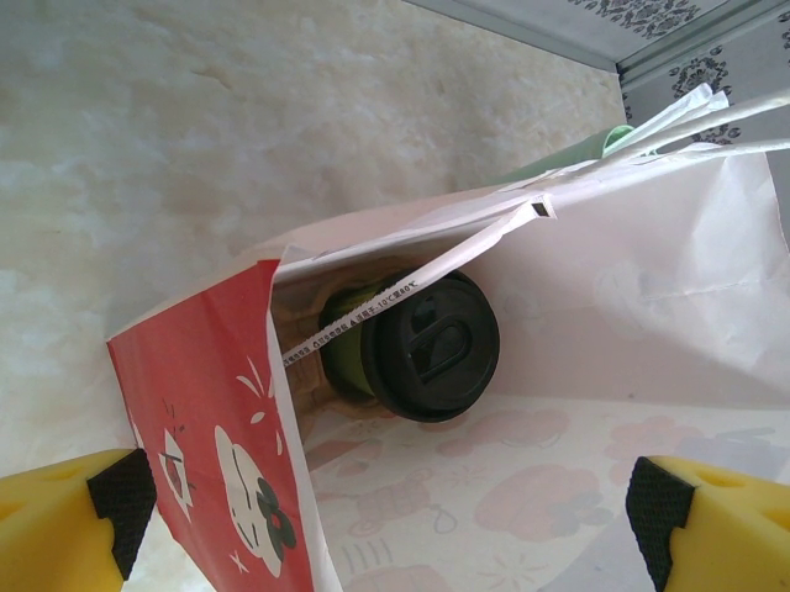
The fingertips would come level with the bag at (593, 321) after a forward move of 0.160 m.
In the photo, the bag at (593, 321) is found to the right of the gripper.
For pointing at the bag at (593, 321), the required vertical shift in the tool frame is down.
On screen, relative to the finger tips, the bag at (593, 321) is higher.
